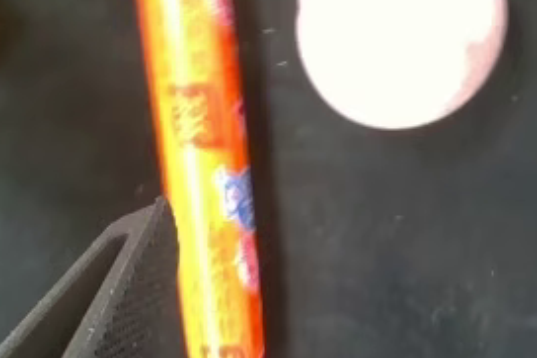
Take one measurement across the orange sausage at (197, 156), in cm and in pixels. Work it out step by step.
Actual size ≈ 2.9 cm
Edge pixels: (160, 162), (246, 150)
Size in pixels = √((246 − 160)² + (162 − 150)²) = 87 px
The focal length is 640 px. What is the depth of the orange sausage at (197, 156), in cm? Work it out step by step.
Depth = focal length × actual size ÷ size in pixels = 640 × 2.9 ÷ 87 = 21.3 cm
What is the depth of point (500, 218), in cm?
24.1
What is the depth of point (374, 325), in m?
0.249
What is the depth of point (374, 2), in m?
0.195
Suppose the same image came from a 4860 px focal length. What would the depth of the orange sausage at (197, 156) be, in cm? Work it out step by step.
Depth = focal length × actual size ÷ size in pixels = 4860 × 2.9 ÷ 87 = 162.0 cm
